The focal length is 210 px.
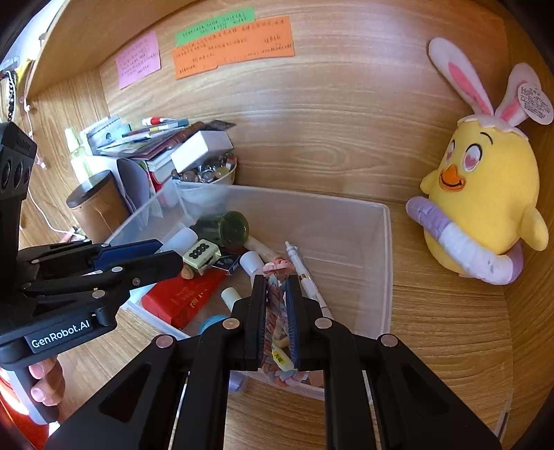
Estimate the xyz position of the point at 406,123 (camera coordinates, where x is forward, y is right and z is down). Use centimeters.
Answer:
(21.8, 17.7, -14.1)

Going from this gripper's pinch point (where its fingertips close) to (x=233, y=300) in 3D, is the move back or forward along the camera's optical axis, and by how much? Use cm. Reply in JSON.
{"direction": "forward", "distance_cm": 5.5}

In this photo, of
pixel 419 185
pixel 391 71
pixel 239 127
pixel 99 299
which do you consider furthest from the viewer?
pixel 239 127

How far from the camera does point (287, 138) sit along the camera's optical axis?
0.300 metres

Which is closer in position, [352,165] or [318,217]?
[318,217]

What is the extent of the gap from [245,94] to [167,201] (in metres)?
0.192

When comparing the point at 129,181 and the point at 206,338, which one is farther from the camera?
the point at 129,181

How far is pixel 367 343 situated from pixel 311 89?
28.8 centimetres

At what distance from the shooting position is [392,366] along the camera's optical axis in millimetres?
52

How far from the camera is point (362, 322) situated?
0.530 ft

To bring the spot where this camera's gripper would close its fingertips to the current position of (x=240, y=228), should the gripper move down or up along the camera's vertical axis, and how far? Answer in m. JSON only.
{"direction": "up", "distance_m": 0.038}

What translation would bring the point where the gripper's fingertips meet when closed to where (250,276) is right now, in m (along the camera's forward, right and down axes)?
(0.081, -0.024, 0.010)

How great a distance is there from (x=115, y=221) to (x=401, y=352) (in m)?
0.321

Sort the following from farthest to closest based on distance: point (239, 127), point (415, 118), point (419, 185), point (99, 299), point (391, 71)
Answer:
point (239, 127) → point (419, 185) → point (415, 118) → point (391, 71) → point (99, 299)

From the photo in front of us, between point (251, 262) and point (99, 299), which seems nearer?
point (99, 299)

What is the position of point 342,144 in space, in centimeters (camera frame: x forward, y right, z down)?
(27.6, 9.9, -12.2)

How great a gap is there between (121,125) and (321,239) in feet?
1.670

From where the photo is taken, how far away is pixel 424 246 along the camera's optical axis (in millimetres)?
223

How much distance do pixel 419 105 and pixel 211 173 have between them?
31.0cm

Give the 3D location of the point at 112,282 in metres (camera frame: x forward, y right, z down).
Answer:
(0.085, -0.082, 0.027)

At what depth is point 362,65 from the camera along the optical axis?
0.627 feet

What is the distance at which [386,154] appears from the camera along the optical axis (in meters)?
0.259

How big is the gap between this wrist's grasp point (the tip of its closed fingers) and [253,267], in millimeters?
80

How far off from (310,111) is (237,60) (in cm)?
13.4

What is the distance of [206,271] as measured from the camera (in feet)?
0.700

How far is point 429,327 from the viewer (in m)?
0.149

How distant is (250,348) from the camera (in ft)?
0.226
